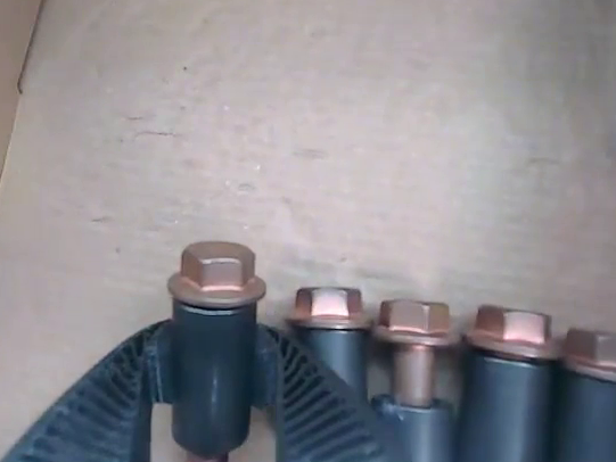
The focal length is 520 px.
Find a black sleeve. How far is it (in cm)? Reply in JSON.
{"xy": [210, 373], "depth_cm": 11.1}
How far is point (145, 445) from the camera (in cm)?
9.7
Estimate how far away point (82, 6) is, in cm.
18.0
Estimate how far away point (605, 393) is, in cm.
11.6
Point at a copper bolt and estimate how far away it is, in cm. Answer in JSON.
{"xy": [214, 274], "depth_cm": 11.0}
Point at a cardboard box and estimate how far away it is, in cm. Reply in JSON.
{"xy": [245, 106], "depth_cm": 16.5}
